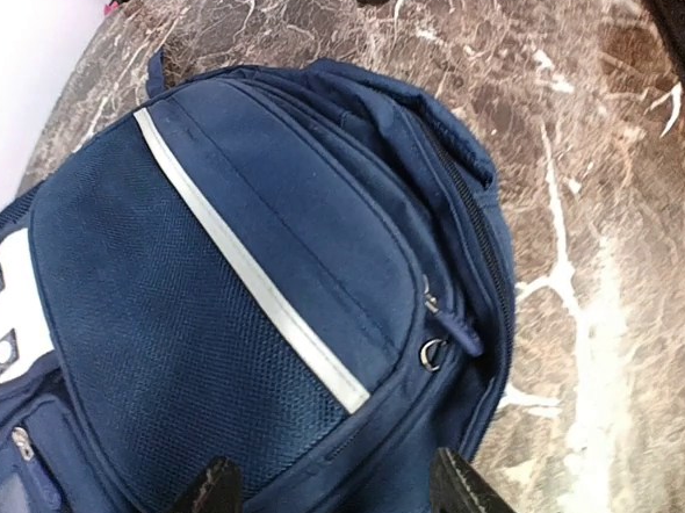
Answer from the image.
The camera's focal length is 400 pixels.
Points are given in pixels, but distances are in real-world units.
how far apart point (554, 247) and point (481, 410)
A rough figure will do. 10 centimetres.
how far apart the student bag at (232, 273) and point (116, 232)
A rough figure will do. 8 centimetres.
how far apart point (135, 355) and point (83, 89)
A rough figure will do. 45 centimetres.
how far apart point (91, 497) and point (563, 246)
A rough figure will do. 27 centimetres.
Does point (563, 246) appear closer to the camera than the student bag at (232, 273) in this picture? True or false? False.
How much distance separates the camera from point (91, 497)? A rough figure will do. 13 centimetres.
